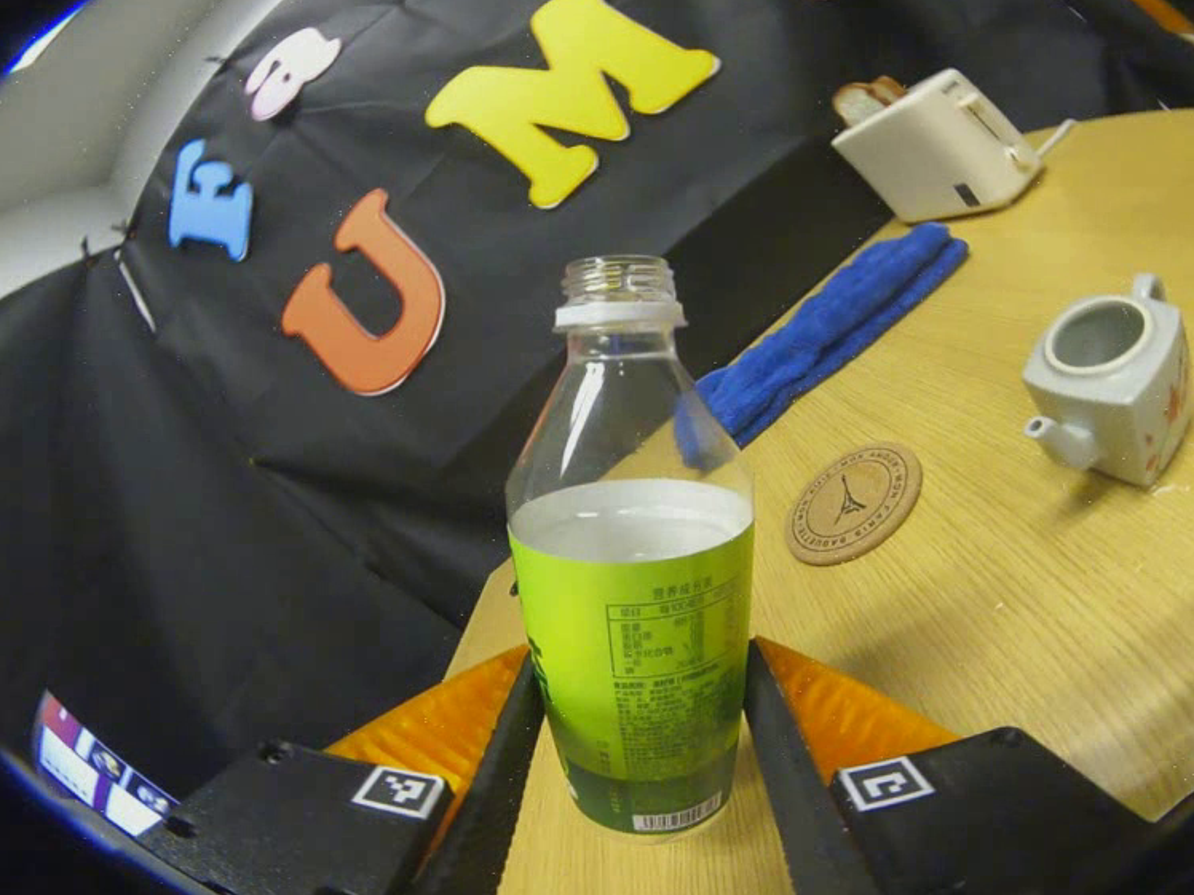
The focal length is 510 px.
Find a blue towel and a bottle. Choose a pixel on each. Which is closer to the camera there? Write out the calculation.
Blue towel: at (909, 264), depth ≈ 36.1 cm
Bottle: at (631, 506), depth ≈ 9.9 cm
Comparison: 9.9 < 36.1
Answer: bottle
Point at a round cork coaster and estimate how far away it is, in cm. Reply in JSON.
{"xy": [859, 498], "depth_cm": 25.2}
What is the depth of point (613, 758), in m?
0.11
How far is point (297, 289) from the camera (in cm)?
66.8
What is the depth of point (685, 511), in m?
0.10
